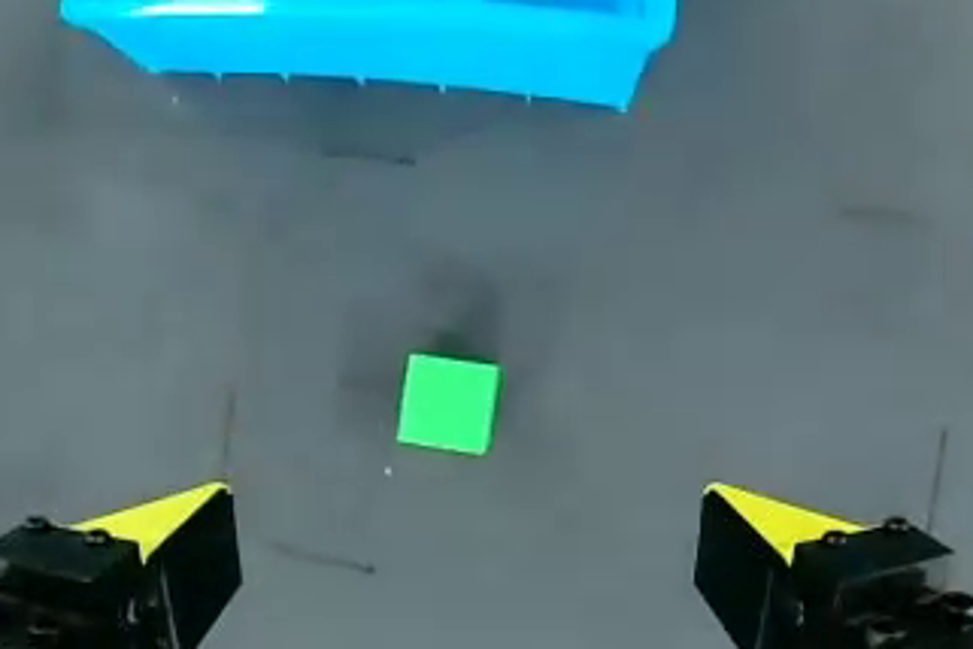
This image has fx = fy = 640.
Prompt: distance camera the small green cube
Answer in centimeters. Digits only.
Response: 20.4

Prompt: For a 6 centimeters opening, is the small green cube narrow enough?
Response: Yep.

